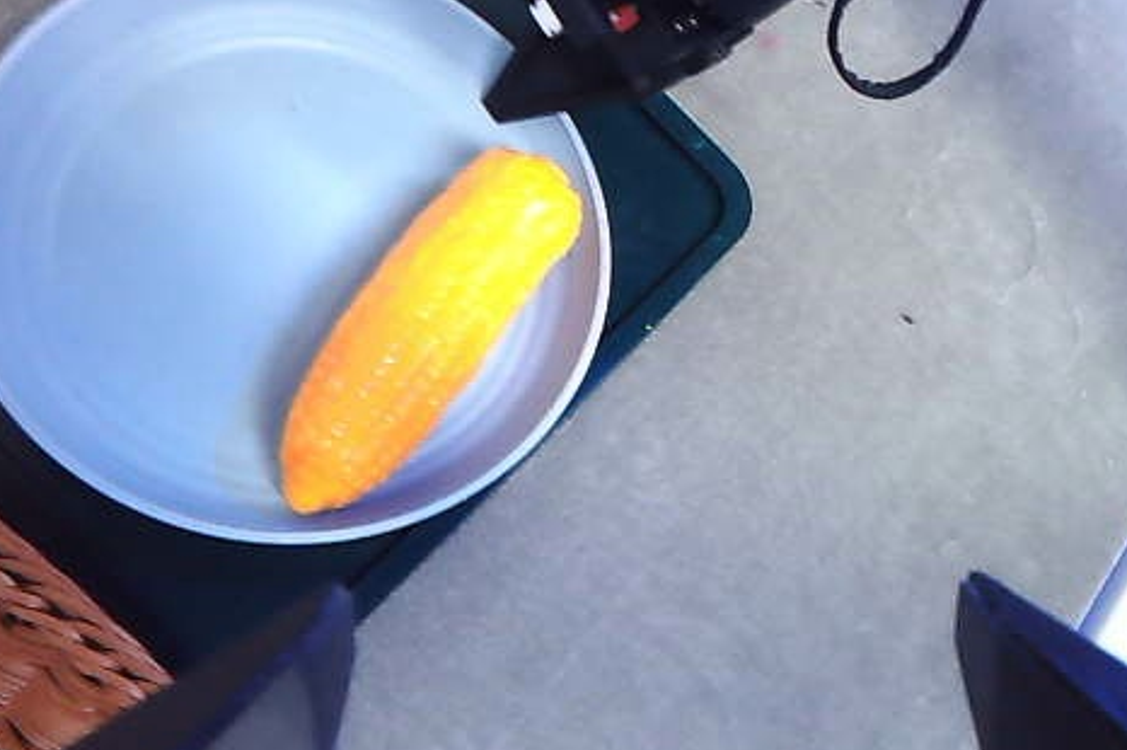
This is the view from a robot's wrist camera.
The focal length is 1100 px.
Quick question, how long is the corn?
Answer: approximately 141 millimeters
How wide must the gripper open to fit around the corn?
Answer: approximately 46 millimeters
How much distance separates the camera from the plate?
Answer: approximately 365 millimeters
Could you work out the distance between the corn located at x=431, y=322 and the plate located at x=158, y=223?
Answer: approximately 104 millimeters
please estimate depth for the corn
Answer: approximately 340 millimeters
